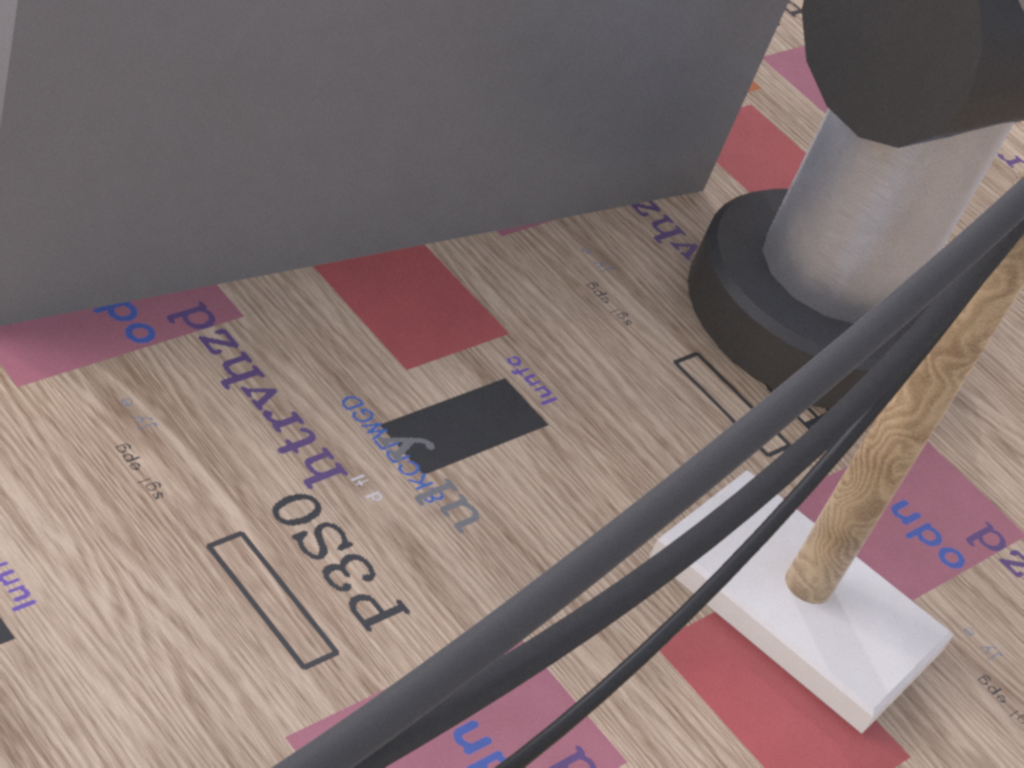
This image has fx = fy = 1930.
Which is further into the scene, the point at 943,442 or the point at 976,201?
the point at 976,201

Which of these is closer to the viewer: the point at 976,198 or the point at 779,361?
the point at 779,361

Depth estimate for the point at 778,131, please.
107.9 centimetres

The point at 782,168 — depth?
105.4 centimetres

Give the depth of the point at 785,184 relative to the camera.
104.3 centimetres

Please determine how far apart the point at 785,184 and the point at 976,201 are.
12.2 centimetres

